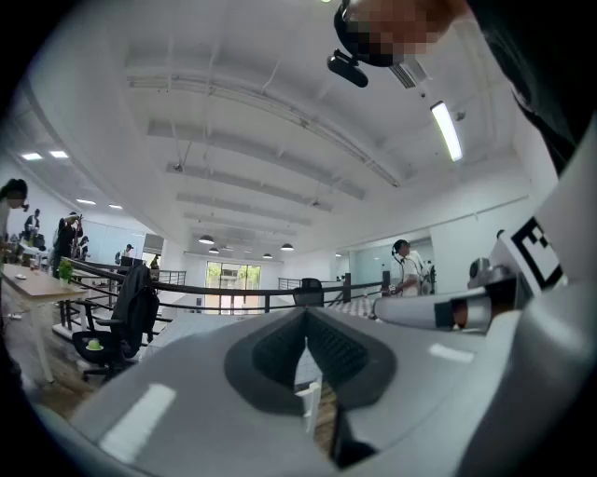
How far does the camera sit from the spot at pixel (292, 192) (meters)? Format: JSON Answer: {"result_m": 4.22}
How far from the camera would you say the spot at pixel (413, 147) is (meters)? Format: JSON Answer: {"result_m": 2.05}
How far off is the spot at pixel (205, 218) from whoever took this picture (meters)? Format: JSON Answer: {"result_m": 4.78}
